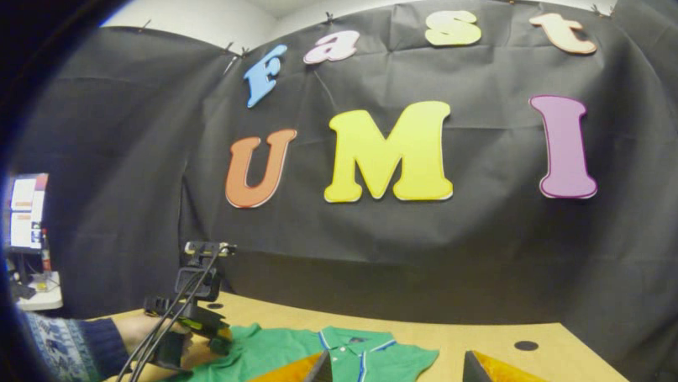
The distance from the camera to the surface at column 494, row 155 comes out to 0.557 meters.
The distance from the camera to the surface at column 617, row 299 comes out to 0.319 meters.
The distance from the camera to the surface at column 202, row 100 comes out to 1.145 meters.
The distance from the camera to the surface at column 370, row 338 comes out to 0.491 meters.
The distance from the camera to the surface at column 402, row 125 comes out to 0.697 meters.
The distance from the camera to the surface at column 232, row 274 comes out to 0.852 meters.
